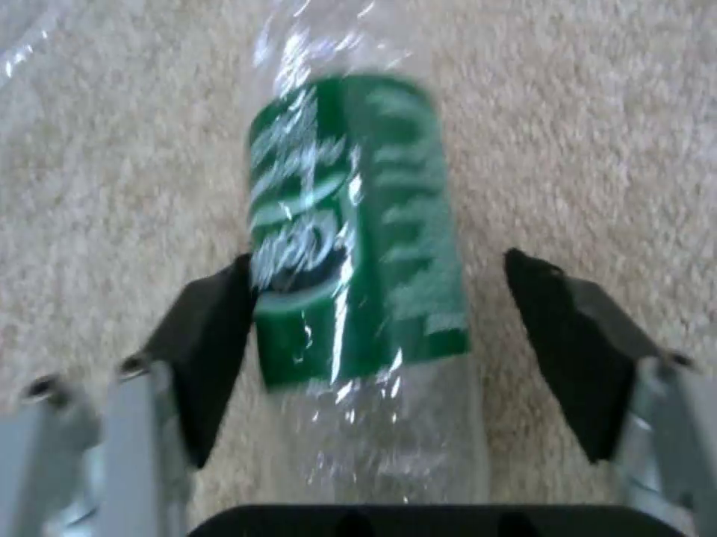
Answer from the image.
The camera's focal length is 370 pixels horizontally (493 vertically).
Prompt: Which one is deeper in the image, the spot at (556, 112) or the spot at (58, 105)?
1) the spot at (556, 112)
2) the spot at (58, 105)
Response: 2

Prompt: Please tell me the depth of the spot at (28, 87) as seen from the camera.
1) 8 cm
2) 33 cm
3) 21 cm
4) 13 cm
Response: 3

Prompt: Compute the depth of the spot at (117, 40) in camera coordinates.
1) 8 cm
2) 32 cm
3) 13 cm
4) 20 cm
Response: 4

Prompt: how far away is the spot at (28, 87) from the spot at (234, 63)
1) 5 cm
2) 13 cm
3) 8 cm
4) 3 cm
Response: 2

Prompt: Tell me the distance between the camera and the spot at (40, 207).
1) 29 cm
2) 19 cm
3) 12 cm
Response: 2

